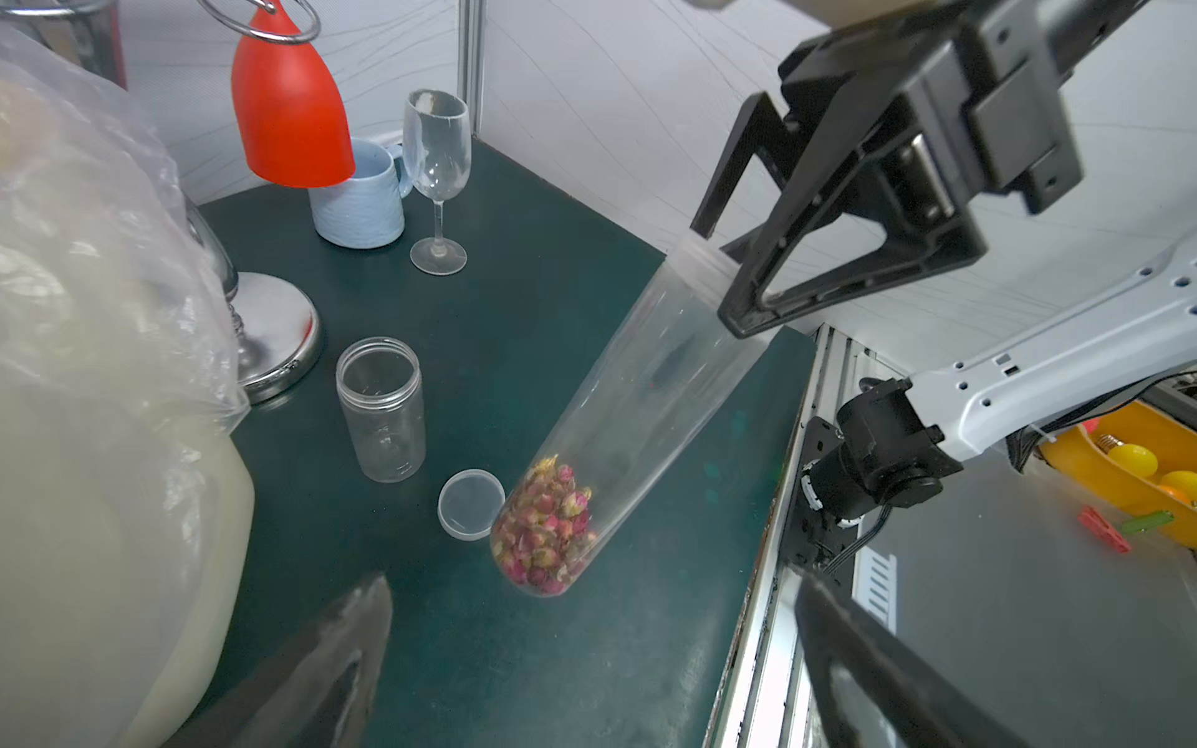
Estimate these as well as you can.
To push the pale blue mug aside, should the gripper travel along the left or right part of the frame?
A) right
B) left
B
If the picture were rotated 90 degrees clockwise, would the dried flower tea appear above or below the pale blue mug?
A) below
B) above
A
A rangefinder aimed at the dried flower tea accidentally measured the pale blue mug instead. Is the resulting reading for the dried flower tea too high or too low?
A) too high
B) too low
A
